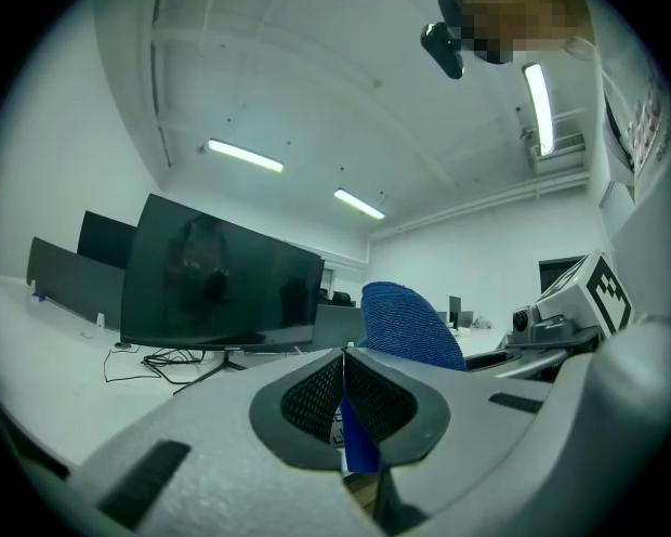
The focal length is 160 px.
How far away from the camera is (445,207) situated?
2.834 metres

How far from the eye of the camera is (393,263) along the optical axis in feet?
12.119

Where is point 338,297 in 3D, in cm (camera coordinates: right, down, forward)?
(4.1, 43.2, 243.1)

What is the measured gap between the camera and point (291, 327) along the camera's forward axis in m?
0.557

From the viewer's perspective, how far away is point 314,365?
8.4cm

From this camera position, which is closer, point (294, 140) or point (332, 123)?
point (332, 123)

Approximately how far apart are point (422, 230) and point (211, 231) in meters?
3.713

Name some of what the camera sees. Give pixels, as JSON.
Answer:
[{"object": "cloth", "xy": [357, 446]}]

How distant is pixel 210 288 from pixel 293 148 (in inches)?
115.98

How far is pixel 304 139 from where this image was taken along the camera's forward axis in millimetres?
2204

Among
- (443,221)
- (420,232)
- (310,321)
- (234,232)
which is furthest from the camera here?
(420,232)

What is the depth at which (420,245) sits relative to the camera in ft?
10.612

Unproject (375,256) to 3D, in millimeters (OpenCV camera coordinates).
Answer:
(1035, -327, 4198)

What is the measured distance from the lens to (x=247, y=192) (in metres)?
3.022

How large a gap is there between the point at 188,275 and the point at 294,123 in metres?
2.727

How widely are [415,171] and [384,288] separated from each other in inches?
129.32

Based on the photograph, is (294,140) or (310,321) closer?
(310,321)

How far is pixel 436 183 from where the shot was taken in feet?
8.706
